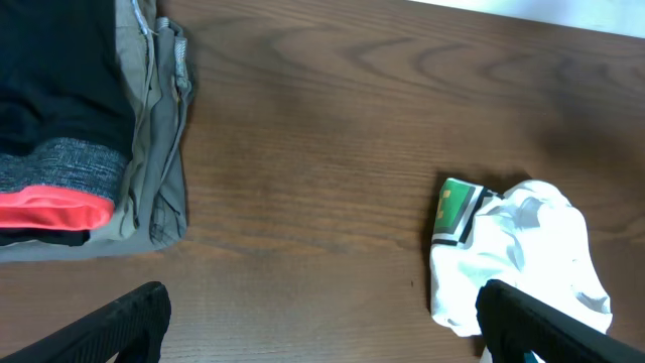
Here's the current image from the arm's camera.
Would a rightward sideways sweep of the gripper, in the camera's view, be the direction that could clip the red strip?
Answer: no
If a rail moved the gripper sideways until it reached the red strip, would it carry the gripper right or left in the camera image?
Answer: left
